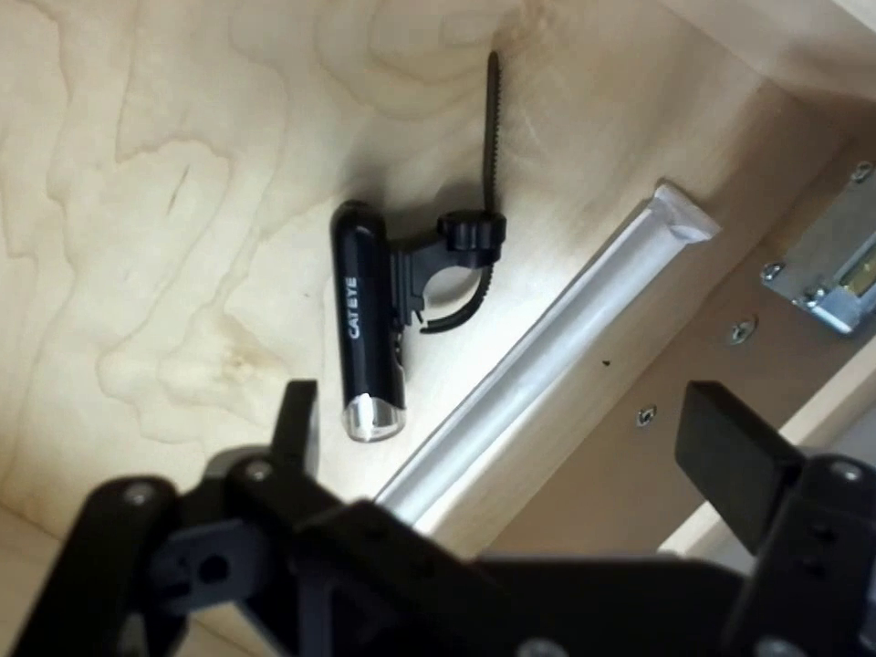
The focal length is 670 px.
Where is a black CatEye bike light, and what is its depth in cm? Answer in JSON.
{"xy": [383, 270], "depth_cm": 23.1}
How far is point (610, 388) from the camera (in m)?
0.263
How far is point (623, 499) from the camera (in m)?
0.221
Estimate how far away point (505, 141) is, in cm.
24.1
